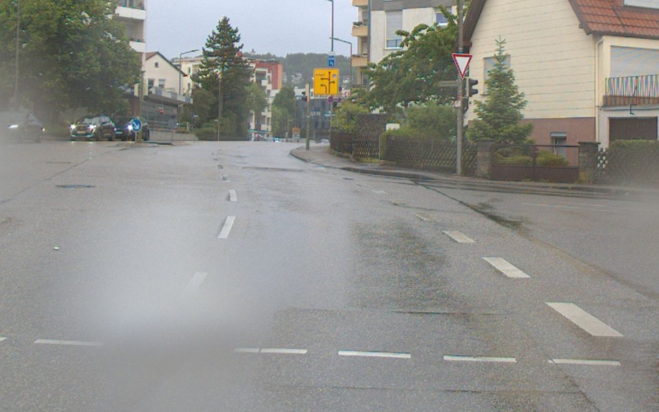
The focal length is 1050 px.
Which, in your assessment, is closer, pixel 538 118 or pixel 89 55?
pixel 538 118

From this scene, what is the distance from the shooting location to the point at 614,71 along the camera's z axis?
32.2m

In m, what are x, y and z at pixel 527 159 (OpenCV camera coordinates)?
(5.92, -1.33, 31.10)

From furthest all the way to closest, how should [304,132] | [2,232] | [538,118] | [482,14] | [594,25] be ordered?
1. [304,132]
2. [482,14]
3. [538,118]
4. [594,25]
5. [2,232]

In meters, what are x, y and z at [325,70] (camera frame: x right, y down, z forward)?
(-0.20, -7.65, 62.16)

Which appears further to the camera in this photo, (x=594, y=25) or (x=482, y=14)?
(x=482, y=14)

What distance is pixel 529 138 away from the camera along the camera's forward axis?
31.6 m

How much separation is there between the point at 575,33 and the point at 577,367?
27512mm

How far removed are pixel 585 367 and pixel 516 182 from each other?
21.7 m

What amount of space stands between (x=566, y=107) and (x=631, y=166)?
5.87 m

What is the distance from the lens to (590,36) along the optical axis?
32247 mm

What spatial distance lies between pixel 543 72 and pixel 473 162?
4.93m

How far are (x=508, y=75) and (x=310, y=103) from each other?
67.2 ft

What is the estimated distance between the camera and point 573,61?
33.1 m

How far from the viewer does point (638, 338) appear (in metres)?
7.79

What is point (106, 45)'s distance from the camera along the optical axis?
73825mm

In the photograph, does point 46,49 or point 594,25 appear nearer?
point 594,25

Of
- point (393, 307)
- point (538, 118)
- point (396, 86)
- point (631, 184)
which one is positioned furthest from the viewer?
point (396, 86)

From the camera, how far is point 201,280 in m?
10.4

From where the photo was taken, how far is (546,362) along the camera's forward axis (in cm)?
710

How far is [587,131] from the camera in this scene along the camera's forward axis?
32511 mm

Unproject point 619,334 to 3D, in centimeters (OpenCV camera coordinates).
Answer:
(224, 95, 805)

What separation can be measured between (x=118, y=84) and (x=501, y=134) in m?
49.9
